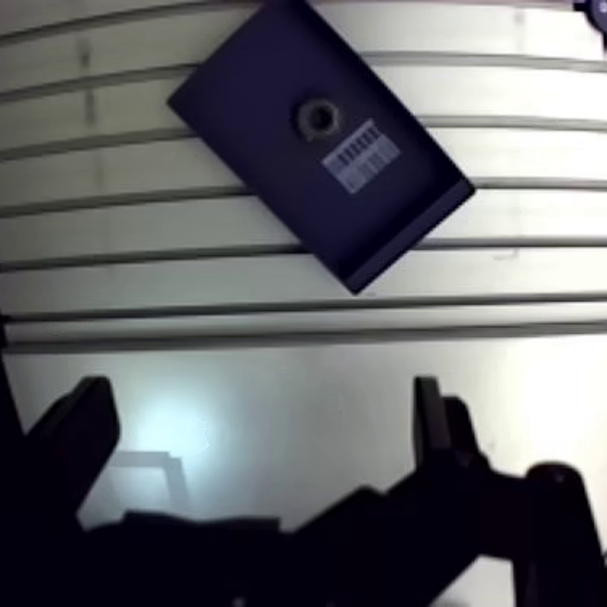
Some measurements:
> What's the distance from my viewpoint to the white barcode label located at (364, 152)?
18.3 in
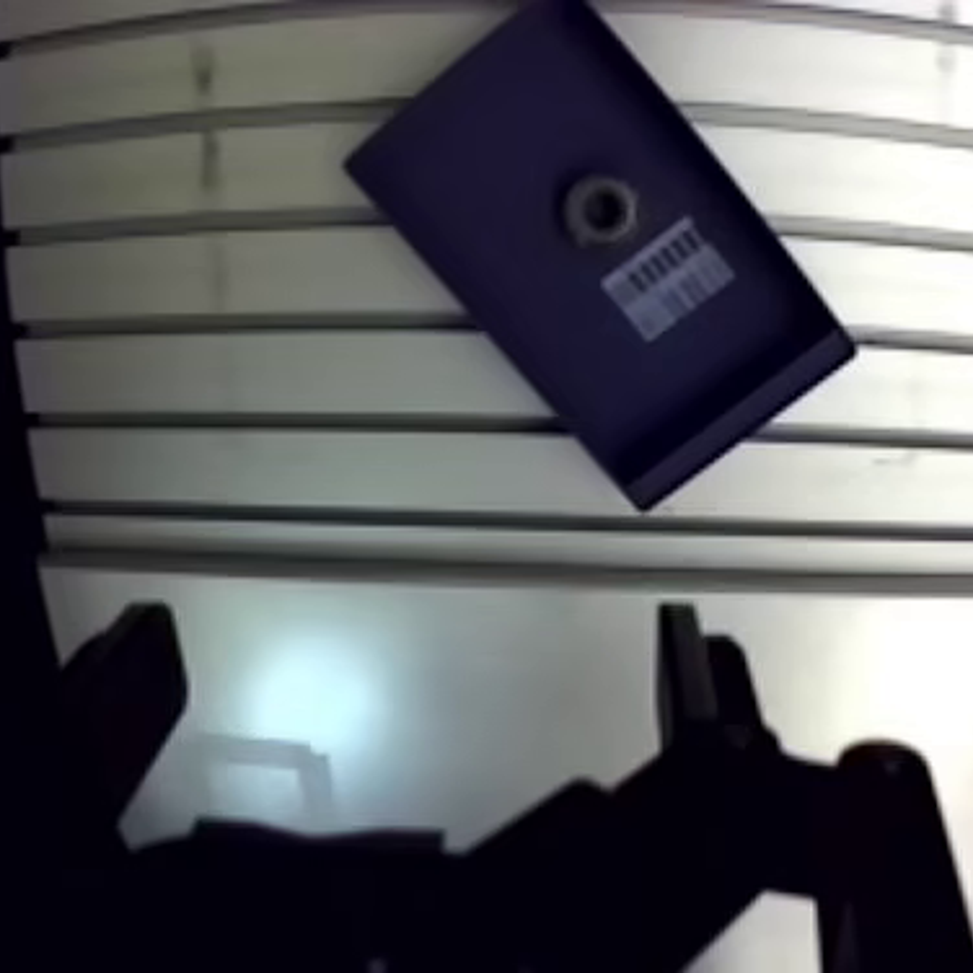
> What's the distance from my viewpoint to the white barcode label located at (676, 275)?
17.4 in
